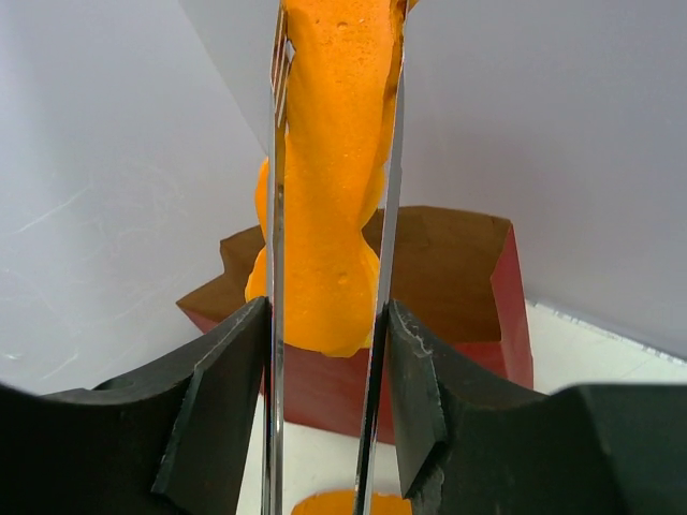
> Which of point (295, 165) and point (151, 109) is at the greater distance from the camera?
point (151, 109)
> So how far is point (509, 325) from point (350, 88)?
~243 millimeters
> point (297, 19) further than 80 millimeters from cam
yep
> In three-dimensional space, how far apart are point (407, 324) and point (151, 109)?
~621 millimeters
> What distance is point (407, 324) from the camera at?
~118 millimeters
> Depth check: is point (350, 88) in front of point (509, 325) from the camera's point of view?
yep
